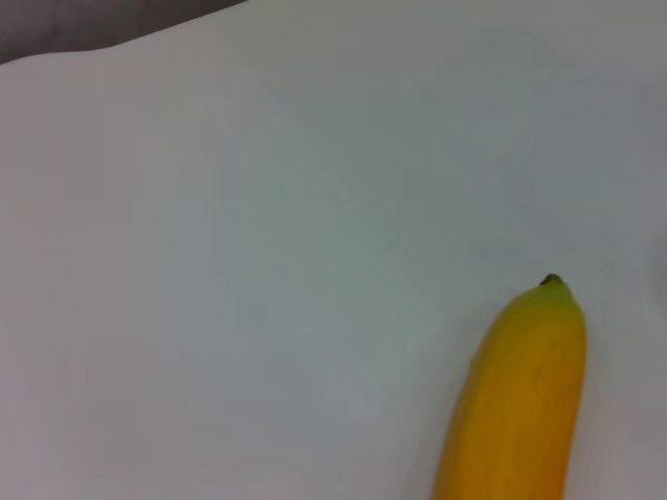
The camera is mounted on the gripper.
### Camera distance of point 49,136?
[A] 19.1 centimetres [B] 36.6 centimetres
B

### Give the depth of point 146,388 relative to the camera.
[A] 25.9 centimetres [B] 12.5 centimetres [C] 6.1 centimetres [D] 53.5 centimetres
A

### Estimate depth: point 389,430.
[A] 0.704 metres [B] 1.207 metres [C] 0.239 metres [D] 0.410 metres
C

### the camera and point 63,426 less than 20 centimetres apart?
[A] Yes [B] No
B

